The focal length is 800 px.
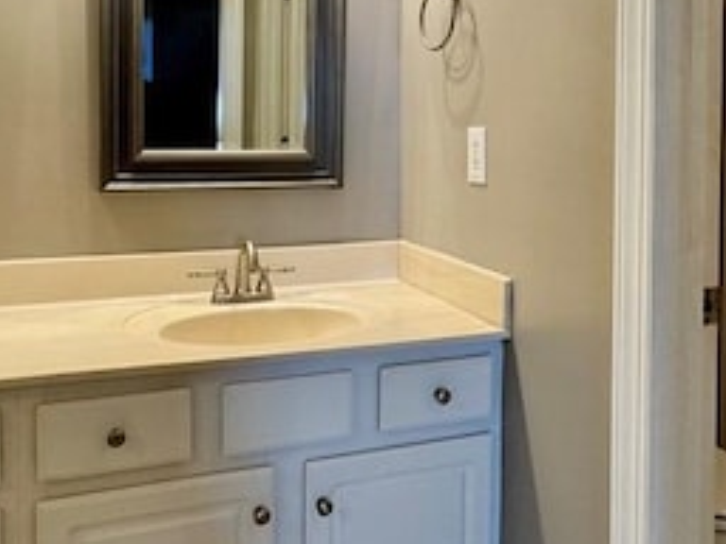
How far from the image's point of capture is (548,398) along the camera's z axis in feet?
5.18

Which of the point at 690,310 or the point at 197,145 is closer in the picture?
the point at 690,310

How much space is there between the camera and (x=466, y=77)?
1742 mm

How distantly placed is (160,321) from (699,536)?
109cm

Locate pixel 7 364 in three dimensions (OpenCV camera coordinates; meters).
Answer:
(-0.61, 0.15, 1.43)

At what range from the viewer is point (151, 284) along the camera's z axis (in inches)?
75.6

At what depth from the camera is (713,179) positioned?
1233 mm

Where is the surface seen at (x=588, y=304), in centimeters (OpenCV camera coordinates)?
(39, 5, 142)

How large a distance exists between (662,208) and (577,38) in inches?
13.9

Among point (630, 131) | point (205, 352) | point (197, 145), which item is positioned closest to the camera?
point (630, 131)

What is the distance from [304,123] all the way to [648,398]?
1086 millimetres

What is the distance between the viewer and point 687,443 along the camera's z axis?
50.8 inches

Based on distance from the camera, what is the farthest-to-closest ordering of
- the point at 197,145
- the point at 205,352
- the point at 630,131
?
the point at 197,145
the point at 205,352
the point at 630,131

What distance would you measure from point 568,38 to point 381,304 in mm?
792

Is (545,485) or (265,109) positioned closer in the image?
(545,485)

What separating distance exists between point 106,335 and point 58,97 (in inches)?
22.7

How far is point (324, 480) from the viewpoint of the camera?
162cm

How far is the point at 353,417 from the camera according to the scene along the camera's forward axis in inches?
63.6

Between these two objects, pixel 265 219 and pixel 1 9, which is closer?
pixel 1 9

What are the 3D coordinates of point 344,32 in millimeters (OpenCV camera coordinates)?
(-47, -618, 1973)

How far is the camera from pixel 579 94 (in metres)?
1.37

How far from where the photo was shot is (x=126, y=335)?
162 cm

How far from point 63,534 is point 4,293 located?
1.95ft
